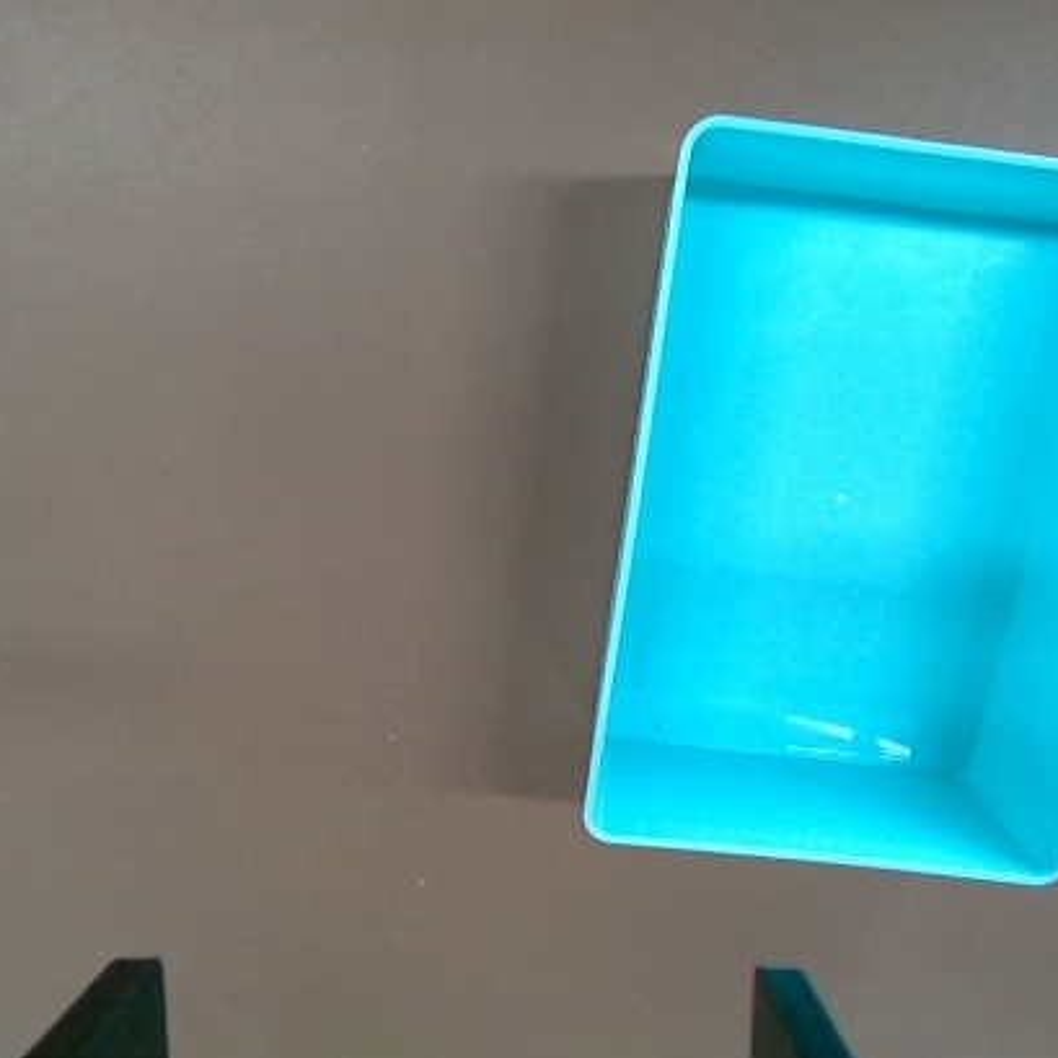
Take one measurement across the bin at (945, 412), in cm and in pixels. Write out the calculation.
Actual size ≈ 31.9 cm
Edges: (880, 868), (983, 151)
Size in pixels = √((983 - 880)² + (868 - 151)²) = 724 px
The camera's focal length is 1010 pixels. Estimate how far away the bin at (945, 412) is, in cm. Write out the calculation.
Distance from the camera = focal length · actual size / size in pixels = 1010 · 31.9 / 724 = 44.5 cm
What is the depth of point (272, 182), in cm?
48.6
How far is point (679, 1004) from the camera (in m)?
0.632
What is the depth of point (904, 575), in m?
0.545
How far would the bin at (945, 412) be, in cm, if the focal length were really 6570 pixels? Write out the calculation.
Distance from the camera = focal length · actual size / size in pixels = 6570 · 31.9 / 724 = 289.5 cm
